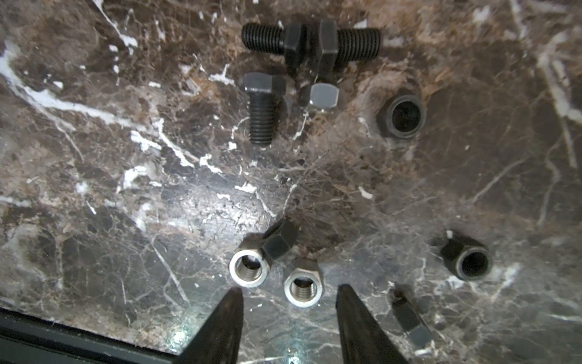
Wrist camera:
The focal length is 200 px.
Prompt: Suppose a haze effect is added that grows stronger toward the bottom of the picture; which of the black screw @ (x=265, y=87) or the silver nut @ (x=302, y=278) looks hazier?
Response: the silver nut

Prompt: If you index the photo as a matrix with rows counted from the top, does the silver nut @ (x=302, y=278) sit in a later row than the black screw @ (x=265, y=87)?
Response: yes

